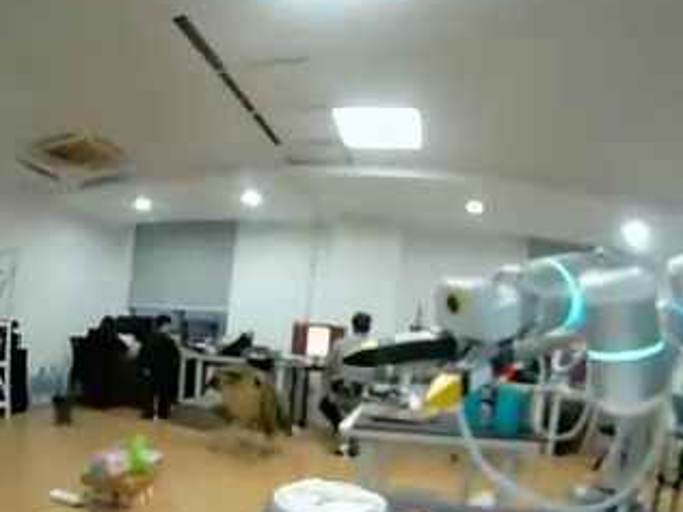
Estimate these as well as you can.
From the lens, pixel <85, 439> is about 3.29 m away.
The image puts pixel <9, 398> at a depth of 3.70 m.
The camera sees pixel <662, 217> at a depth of 3.81 m.
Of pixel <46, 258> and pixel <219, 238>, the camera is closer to pixel <46, 258>.
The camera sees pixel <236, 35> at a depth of 2.32 m.
